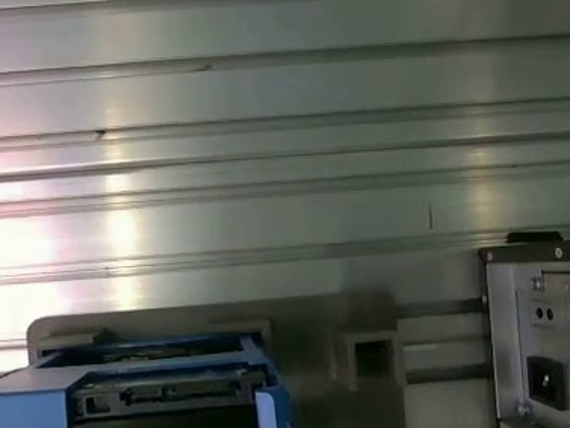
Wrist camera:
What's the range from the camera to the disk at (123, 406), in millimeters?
196 mm.
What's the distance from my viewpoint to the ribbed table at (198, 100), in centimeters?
36.7 cm.
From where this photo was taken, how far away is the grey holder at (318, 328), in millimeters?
356 mm.
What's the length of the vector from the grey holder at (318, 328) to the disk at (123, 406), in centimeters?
17.6 cm.
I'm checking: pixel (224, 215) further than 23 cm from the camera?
Yes.
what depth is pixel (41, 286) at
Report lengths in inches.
13.6 in.
